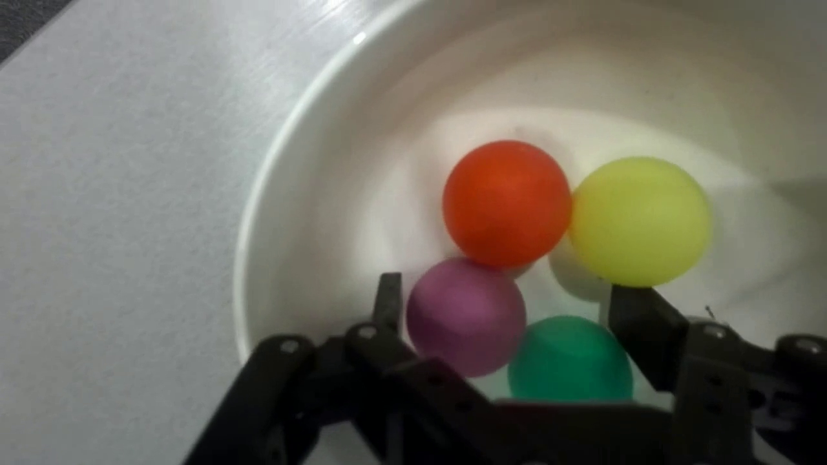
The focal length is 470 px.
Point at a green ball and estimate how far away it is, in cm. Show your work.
Location: (570, 359)
Edges: (512, 359), (627, 359)
Apparent size = 627 − 512 = 115 px
Real size ≈ 3.5 cm
Distance = focal length × real size ÷ apparent size = 470 × 3.5 ÷ 115 = 14.3 cm
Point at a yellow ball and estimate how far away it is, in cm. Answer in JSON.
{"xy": [640, 221], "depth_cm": 13.1}
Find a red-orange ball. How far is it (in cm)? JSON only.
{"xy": [507, 204], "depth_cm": 13.5}
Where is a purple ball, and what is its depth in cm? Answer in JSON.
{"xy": [466, 317], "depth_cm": 14.4}
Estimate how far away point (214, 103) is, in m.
0.187
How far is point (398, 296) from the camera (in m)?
0.141
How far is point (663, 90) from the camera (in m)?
0.158
